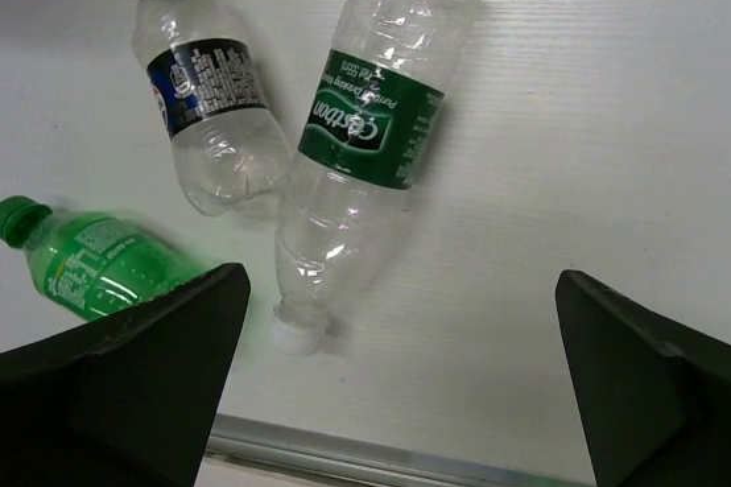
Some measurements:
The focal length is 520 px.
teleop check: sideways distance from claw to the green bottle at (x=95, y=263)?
Left 7.1 in.
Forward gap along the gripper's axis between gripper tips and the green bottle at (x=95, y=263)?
Roughly 3.3 in.
